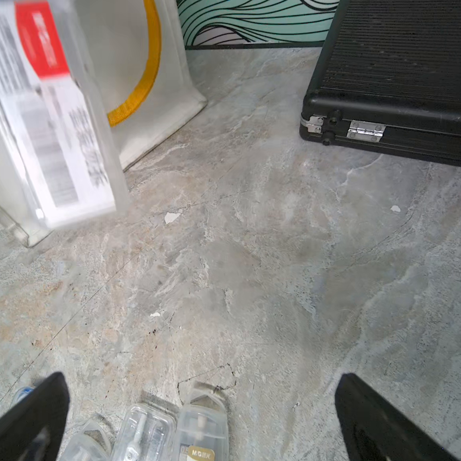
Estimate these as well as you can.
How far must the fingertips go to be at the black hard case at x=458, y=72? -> Something like 14.1 inches.
